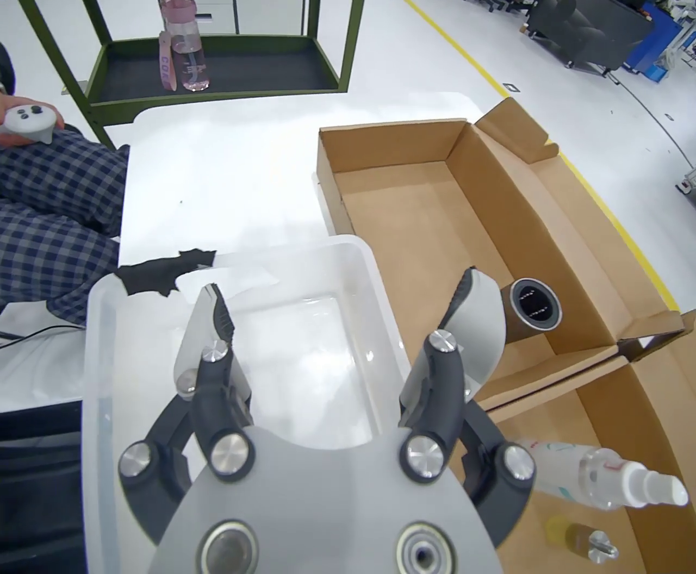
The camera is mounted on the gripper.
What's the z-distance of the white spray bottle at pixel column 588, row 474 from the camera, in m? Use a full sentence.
In camera coordinates, the white spray bottle at pixel column 588, row 474 has a depth of 0.149 m.

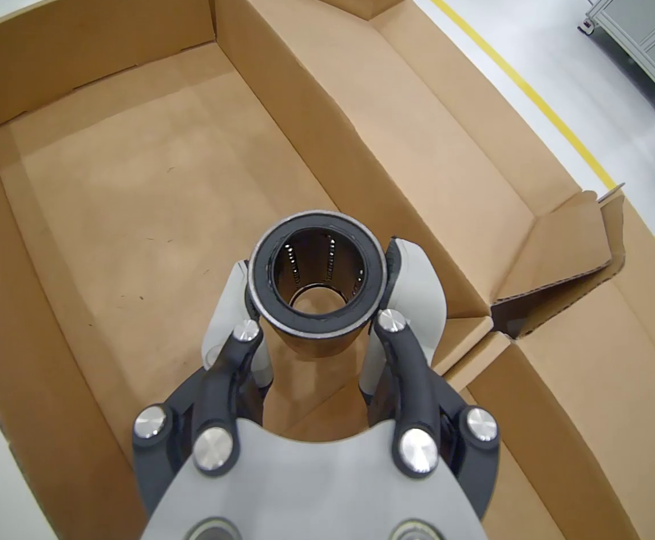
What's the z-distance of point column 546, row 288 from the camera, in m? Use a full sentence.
In camera coordinates, point column 546, row 288 has a depth of 0.135 m.

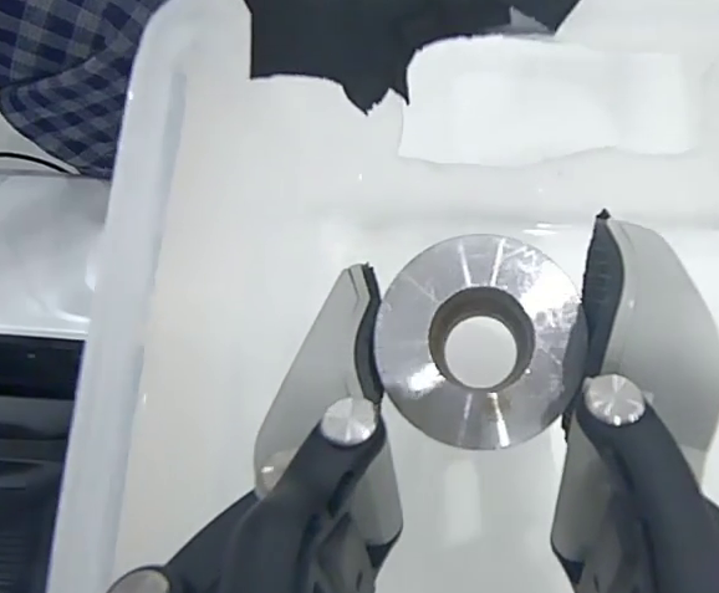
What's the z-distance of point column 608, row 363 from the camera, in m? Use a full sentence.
In camera coordinates, point column 608, row 363 has a depth of 0.091 m.

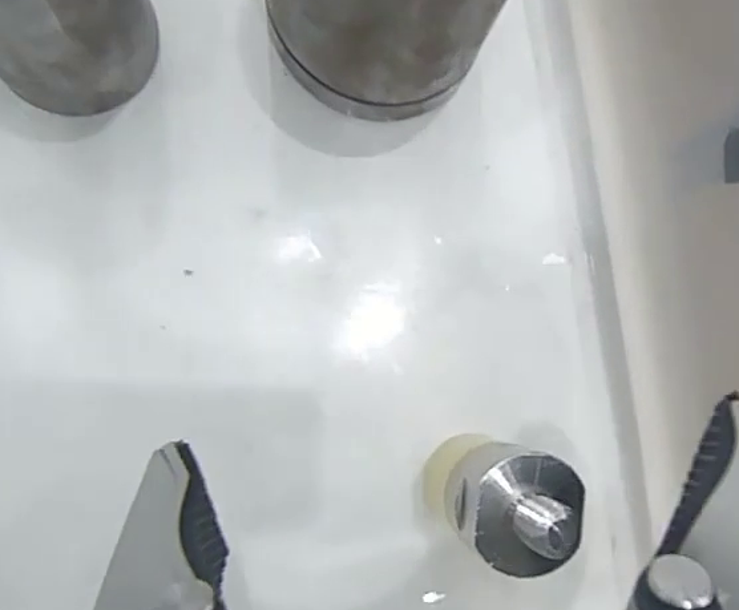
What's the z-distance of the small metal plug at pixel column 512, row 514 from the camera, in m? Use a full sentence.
In camera coordinates, the small metal plug at pixel column 512, row 514 has a depth of 0.111 m.

